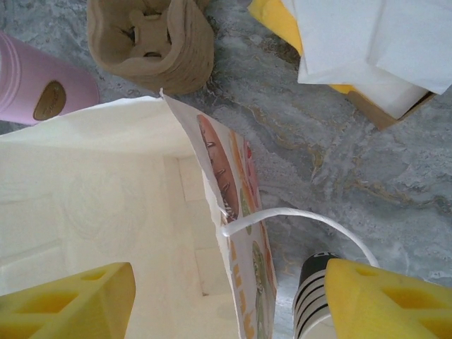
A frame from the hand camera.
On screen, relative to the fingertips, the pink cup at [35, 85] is higher.
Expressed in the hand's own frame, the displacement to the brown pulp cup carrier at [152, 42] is 8.5 cm left, 7.0 cm up and 27.5 cm forward.
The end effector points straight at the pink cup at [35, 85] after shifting 23.0 cm left and 2.4 cm up.
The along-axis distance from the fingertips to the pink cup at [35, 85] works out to 27.2 cm.
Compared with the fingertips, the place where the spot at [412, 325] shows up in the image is lower.
